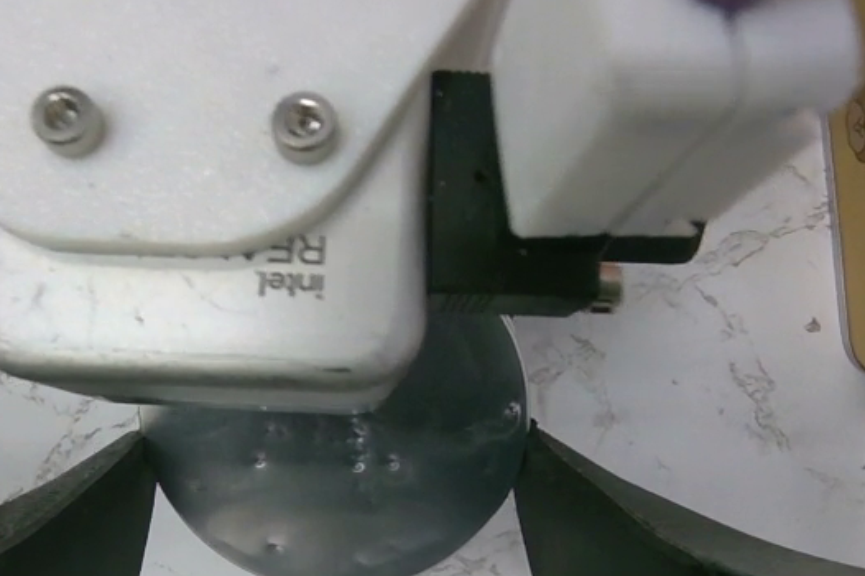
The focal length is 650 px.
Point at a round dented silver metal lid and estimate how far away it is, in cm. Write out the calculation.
Pixel: (314, 501)
Opposite edges: (187, 522), (525, 412)
Apparent size = √((525 - 187)² + (522 - 412)²) = 355 px
Actual size ≈ 7.7 cm
Depth = focal length · actual size / apparent size = 650 · 7.7 / 355 = 14.1 cm
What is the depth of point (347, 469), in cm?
13.7
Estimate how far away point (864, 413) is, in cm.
22.9
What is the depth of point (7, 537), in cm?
8.7
